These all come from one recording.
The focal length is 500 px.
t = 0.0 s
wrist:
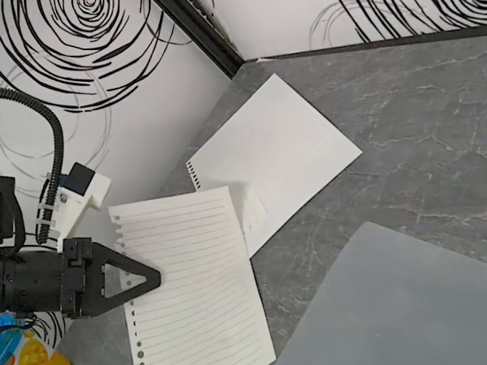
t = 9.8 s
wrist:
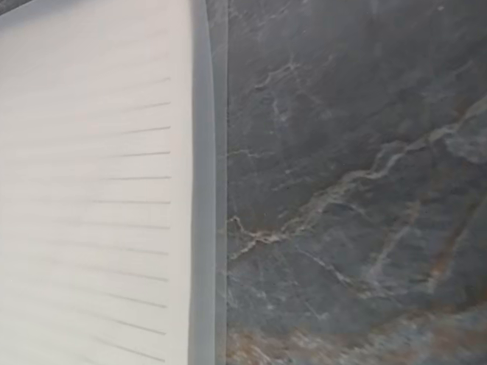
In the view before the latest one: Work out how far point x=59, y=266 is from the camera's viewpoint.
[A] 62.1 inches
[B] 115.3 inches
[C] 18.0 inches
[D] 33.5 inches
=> C
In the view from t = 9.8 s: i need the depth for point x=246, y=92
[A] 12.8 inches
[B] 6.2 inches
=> B
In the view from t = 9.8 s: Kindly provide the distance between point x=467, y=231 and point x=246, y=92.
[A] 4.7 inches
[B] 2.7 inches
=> B
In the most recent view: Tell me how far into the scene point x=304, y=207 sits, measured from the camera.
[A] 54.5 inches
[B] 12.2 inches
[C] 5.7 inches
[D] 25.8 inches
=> C
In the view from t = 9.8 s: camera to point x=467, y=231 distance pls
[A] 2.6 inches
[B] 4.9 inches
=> B
